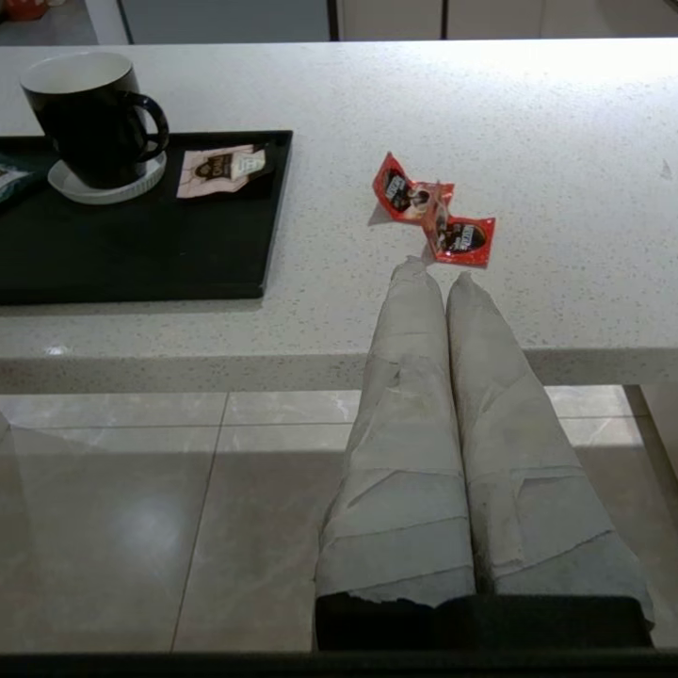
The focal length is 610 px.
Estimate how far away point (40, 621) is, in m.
1.171
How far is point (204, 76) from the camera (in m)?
0.696
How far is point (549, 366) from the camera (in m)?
0.413
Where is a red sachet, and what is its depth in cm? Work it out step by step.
Pixel: (458, 234)
Edge pixels: (423, 228), (491, 239)
Span in the image = √((491 − 423)² + (239 − 228)²) = 69 px
Physical span ≈ 5.5 cm
Distance = focal length × physical span / span in the image = 610 × 5.5 / 69 = 48.6 cm
